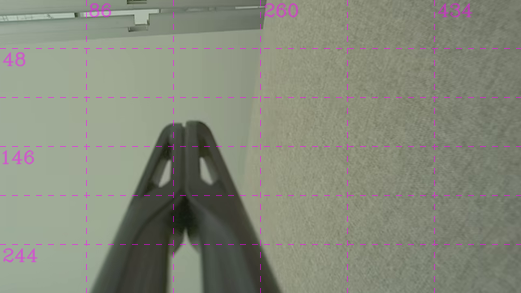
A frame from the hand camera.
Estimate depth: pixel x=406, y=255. 8in
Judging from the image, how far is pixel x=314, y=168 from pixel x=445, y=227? 4in
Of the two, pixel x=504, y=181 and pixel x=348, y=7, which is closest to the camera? pixel x=504, y=181
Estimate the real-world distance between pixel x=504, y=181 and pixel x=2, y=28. 24in
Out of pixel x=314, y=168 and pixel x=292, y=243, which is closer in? pixel x=314, y=168
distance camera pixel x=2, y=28 20in
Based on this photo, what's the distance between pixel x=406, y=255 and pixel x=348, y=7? 5in
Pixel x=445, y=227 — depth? 7in
